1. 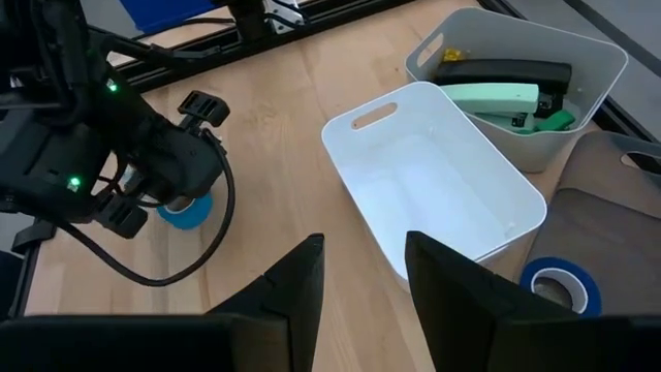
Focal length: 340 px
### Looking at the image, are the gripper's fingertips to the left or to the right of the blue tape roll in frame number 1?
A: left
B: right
B: right

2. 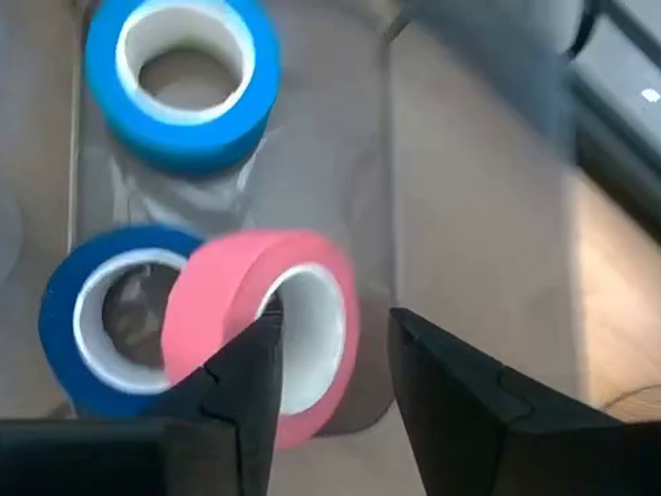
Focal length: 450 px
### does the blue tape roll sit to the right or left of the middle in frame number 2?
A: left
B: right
A: left

